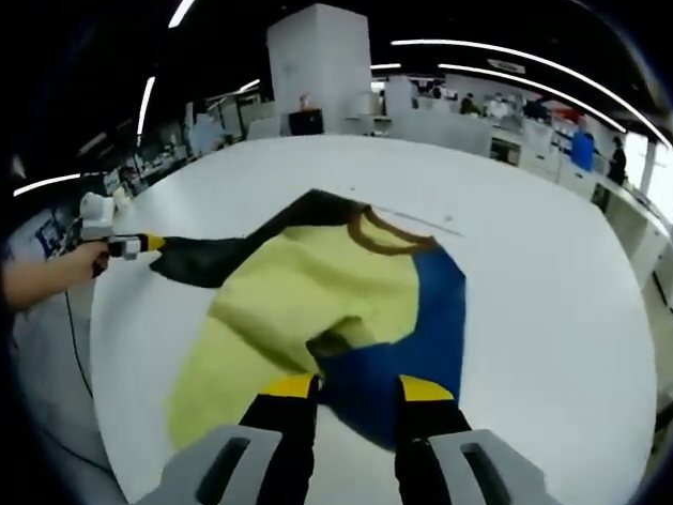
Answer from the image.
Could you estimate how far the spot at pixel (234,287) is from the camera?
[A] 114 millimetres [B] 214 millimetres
B
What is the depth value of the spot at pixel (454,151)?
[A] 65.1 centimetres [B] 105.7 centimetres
A
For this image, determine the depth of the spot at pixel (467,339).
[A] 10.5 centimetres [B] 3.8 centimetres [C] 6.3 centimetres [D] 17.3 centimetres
D
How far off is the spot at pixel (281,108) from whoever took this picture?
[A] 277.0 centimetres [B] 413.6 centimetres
A
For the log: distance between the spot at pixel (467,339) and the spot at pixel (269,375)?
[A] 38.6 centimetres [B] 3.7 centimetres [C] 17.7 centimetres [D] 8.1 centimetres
C
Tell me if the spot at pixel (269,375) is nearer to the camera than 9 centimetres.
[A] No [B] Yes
A
